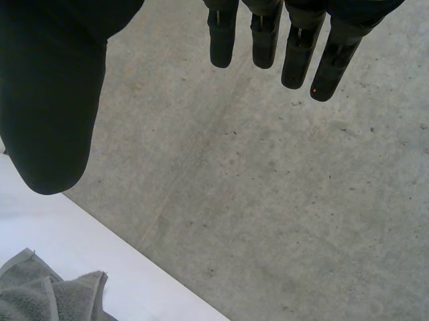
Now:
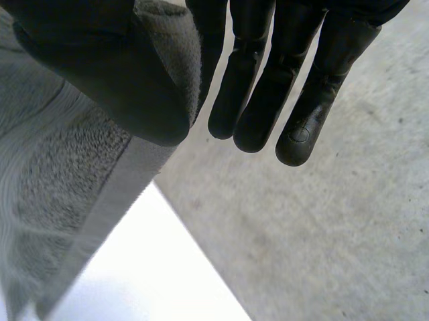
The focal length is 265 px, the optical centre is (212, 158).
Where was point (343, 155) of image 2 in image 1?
[335, 175]
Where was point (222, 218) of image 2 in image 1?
[242, 277]
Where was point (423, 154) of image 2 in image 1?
[403, 153]
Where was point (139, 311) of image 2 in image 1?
out of view
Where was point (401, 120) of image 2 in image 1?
[372, 128]
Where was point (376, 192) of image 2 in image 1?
[378, 201]
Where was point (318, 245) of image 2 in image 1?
[347, 270]
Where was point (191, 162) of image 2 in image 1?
[190, 229]
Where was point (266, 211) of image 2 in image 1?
[284, 255]
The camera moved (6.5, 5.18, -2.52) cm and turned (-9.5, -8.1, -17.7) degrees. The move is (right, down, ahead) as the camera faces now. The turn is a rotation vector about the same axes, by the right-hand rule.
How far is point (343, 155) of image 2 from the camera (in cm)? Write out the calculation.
In image 1: (335, 175)
Lens distortion: small
Without the rotation = (335, 175) rotated by (9.5, 8.1, 17.7) degrees = (377, 176)
Shift in x = 377 - 343 = 34 px
Pixels from centre = 377 - 212 = 165 px
Depth = (focal length · move right - pixels from centre · move ahead) / shift = (265 · 6.5 - 165 · (-2.52)) / 34 = (1722.5 - (-415.8)) / 34 = 2138.3 / 34 = 62.9 cm
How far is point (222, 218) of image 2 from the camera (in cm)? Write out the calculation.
In image 1: (242, 277)
Lens distortion: small
Without the rotation = (242, 277) rotated by (9.5, 8.1, 17.7) degrees = (247, 238)
Shift in x = 247 - 222 = 25 px
Pixels from centre = 247 - 212 = 35 px
Depth = (focal length · move right - pixels from centre · move ahead) / shift = (265 · 6.5 - 35 · (-2.52)) / 25 = (1722.5 - (-88.2)) / 25 = 1810.7 / 25 = 72.4 cm
